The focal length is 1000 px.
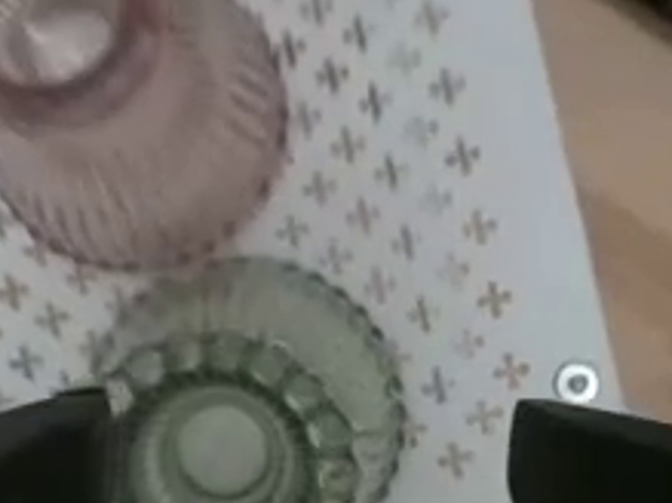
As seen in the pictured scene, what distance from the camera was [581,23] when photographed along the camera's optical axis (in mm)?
384

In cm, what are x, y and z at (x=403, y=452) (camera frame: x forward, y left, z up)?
(21.8, -1.4, -4.4)

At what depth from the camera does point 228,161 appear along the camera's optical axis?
198 millimetres

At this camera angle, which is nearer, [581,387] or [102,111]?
[102,111]

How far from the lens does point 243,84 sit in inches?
7.84

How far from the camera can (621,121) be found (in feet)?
1.256

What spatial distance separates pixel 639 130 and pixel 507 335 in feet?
0.620

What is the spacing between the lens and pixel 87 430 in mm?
97

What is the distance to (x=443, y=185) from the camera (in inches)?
8.75

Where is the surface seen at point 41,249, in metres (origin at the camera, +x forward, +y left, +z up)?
(0.218, 0.066, 0.000)

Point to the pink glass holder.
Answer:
(84,62)

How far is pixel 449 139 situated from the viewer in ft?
0.731

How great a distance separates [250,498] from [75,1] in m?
0.075

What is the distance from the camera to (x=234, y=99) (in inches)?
7.69

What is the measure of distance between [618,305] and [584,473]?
29.2cm
